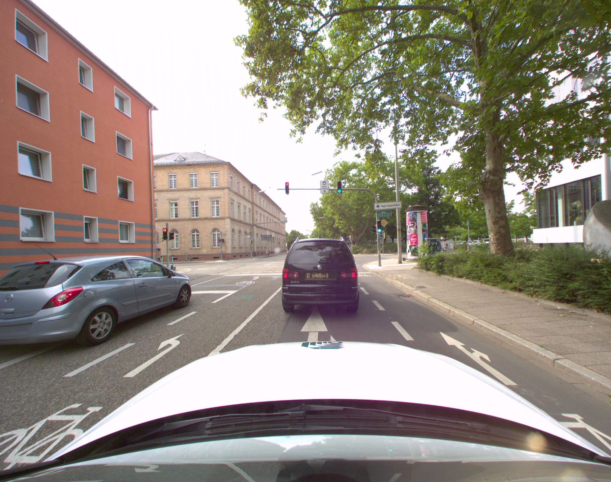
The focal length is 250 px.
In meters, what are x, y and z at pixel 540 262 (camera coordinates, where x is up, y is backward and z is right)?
(-0.46, -5.27, 5.18)

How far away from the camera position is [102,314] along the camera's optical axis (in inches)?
170

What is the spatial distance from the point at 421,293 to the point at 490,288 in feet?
6.40

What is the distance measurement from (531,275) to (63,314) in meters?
8.74

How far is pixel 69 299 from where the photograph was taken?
3.87 m

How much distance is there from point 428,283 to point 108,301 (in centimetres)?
877

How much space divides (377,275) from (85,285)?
11.2m

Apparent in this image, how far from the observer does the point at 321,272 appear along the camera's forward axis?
524 cm

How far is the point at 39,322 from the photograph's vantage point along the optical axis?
3.65m

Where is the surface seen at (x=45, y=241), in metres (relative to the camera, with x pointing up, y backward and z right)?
(-0.04, -11.95, -11.59)

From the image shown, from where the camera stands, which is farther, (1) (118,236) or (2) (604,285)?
(1) (118,236)

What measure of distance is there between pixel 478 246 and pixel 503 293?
13.6 ft

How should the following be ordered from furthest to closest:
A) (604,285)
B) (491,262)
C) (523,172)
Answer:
(523,172)
(491,262)
(604,285)

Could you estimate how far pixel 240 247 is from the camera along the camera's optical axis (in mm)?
40786

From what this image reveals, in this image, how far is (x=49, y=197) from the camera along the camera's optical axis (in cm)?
1235

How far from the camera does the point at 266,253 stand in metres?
57.2

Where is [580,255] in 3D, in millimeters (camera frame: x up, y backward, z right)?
(-278, -4630, 5383)

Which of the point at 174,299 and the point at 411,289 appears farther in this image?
the point at 411,289

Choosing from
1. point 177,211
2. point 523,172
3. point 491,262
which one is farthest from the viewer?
point 177,211

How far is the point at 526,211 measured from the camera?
39457 mm

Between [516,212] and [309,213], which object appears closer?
[516,212]

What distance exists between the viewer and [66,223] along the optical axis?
13.0m

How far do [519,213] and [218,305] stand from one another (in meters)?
45.0
